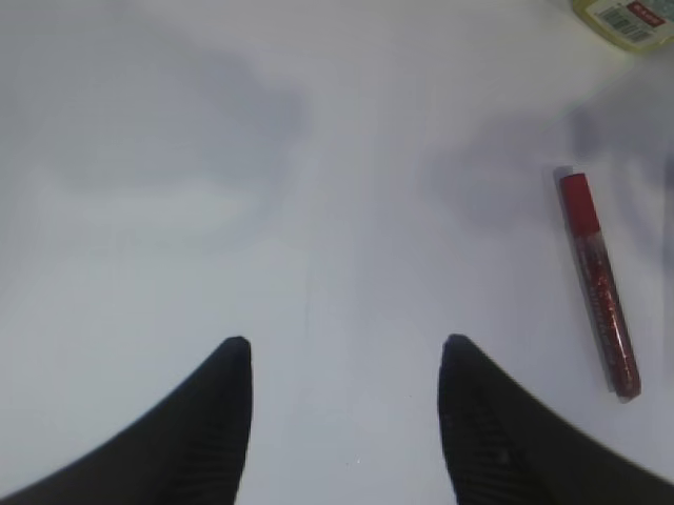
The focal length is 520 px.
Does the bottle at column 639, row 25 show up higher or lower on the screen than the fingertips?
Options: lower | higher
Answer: higher
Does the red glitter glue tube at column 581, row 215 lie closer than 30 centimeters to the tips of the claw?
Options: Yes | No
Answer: Yes
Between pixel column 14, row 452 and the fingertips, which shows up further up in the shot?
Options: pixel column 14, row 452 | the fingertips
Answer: the fingertips
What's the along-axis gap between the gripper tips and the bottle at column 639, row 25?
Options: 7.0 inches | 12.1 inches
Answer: 7.0 inches
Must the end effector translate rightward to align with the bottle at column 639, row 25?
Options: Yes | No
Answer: Yes
